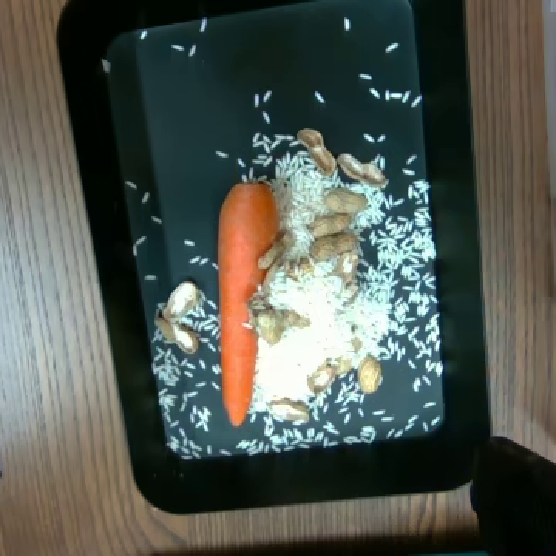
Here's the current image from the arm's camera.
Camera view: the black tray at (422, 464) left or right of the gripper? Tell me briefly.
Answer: Should be right.
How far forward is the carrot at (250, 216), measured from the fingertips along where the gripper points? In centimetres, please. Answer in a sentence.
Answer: I'd say 17.2 cm.
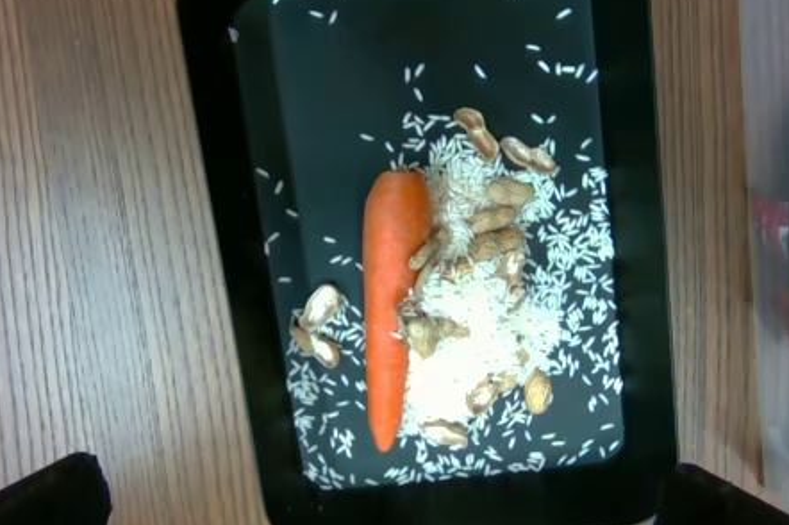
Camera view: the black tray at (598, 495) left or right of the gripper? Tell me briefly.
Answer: Should be right.
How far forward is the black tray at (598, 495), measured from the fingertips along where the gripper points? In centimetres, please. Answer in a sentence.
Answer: I'd say 14.6 cm.
